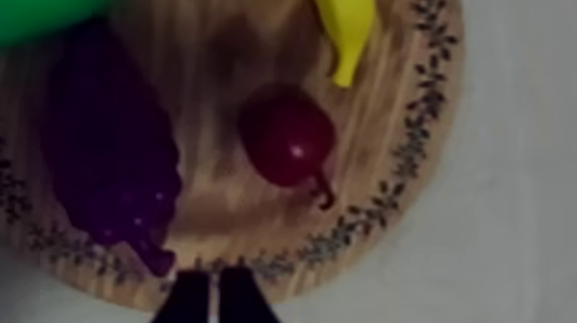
I'd like to know which is nearer the camera: the point at column 465, row 118 or the point at column 198, row 12.
Answer: point at column 198, row 12
how far away is the point at column 153, row 7 from the camera in this shot
Give it in centimeters. Just the number.
Answer: 30.3
When you look at this photo, can you tell me which of the two, the point at column 39, row 212 or the point at column 556, row 100, is positioned farther away from the camera that took it?
Answer: point at column 556, row 100
If you stretched a string from the point at column 39, row 212 straight to the point at column 510, row 301, how long would it be? Give it in centimeters. Just the number.
Answer: 31.3
Give an estimate of the distance between the point at column 556, row 100 and the point at column 465, row 118. Give it in centimeters. Just the number.
Answer: 7.6
What's the camera's distance to the point at column 510, row 301? Give it in centimeters. Just the number.
Answer: 41.4
Find the distance between the point at column 482, row 243 and the camera. Give it in centimeters. Just the number.
Answer: 39.7
